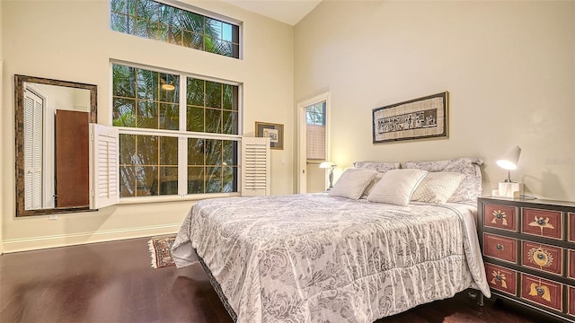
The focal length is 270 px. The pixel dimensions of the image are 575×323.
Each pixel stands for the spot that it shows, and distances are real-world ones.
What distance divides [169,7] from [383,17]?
3.37 metres

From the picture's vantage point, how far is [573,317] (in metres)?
1.64

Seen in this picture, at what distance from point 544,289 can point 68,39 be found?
5476 mm

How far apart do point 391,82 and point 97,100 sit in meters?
3.94

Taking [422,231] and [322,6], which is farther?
[322,6]

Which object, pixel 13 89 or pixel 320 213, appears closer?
pixel 320 213

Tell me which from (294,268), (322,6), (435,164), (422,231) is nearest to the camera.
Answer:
(294,268)

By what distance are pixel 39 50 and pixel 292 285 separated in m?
4.26

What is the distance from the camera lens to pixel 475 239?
2.08 m

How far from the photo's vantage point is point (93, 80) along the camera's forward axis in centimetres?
368

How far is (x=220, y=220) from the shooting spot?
187cm

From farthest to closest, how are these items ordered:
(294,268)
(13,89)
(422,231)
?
1. (13,89)
2. (422,231)
3. (294,268)

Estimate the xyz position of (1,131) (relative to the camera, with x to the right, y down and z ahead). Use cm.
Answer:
(-335, -35, 314)

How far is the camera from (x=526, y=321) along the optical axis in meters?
1.82

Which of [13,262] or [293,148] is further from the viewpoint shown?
[293,148]

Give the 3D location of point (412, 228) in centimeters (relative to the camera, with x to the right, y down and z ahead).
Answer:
(84, 45, 179)

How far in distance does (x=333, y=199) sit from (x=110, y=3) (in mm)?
4205

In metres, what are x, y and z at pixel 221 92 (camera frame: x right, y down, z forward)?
(-1.19, -1.24, 4.83)

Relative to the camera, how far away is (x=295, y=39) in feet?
17.8

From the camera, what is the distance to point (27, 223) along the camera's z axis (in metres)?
3.33

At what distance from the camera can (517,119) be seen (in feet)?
7.38

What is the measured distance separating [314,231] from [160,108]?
12.3 feet

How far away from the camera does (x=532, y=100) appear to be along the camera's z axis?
7.10ft
